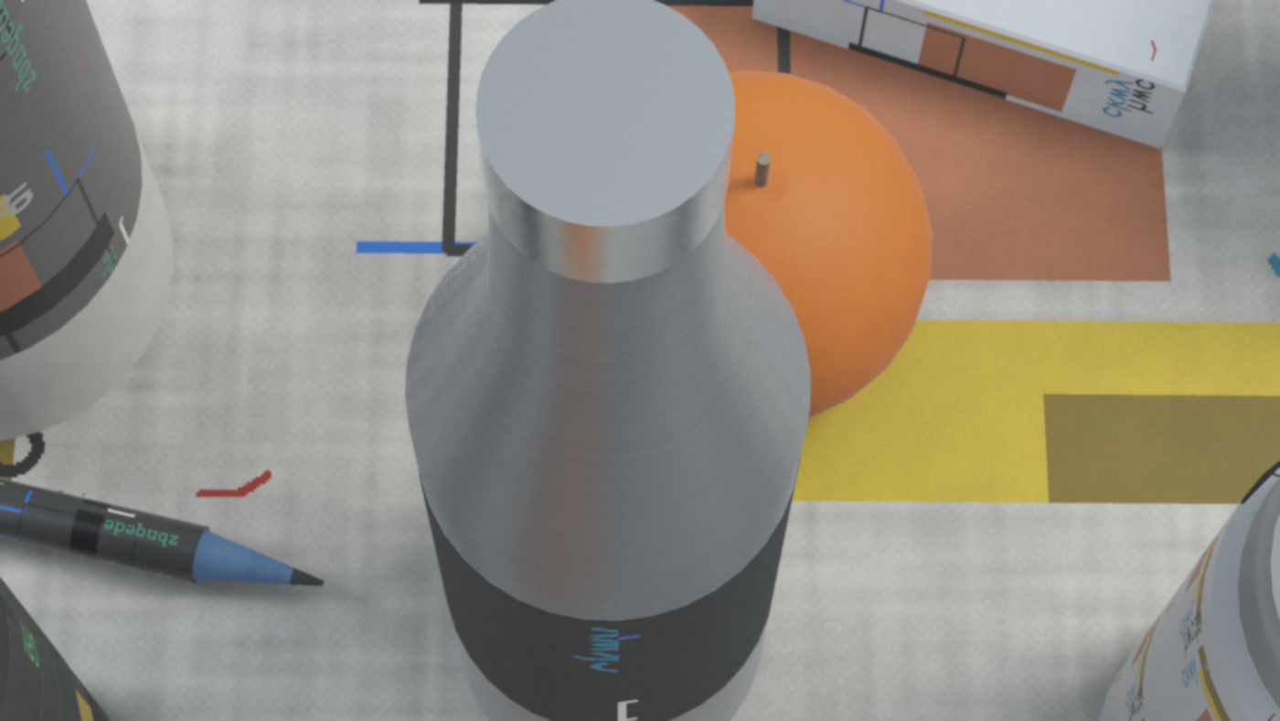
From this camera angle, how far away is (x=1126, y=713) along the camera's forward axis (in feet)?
1.584

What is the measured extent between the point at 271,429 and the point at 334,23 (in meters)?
0.092

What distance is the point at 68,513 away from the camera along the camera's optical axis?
52.4 cm

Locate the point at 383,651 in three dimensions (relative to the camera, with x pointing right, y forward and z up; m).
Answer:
(-0.050, 0.527, -0.057)

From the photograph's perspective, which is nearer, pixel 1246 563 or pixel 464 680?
pixel 1246 563

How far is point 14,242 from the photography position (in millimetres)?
468

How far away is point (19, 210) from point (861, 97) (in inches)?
7.45

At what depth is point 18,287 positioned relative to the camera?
48.3 cm

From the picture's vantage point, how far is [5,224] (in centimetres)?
46.1

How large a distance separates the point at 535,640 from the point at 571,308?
4.33 inches

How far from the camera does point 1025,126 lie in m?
0.567

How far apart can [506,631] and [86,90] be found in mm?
120

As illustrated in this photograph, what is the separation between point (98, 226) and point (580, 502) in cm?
15.5

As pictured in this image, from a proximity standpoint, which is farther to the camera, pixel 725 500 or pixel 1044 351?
pixel 1044 351

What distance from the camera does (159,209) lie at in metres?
0.540

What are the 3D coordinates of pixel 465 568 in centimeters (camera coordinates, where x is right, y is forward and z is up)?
(-2.7, 41.8, -3.2)

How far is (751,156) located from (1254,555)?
13.7 centimetres

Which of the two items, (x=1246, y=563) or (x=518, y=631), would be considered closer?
(x=1246, y=563)

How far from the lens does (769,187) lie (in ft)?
1.616

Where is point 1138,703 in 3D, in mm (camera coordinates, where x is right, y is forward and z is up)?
(87, 472, -60)

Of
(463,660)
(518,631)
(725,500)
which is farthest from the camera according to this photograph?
(463,660)

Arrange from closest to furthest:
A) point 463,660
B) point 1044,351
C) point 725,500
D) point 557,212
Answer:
point 557,212 < point 725,500 < point 463,660 < point 1044,351

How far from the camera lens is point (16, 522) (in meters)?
0.524
